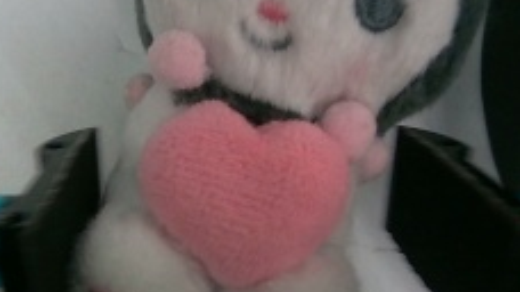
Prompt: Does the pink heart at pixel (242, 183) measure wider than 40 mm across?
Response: No

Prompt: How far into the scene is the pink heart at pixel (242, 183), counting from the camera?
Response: 7 cm

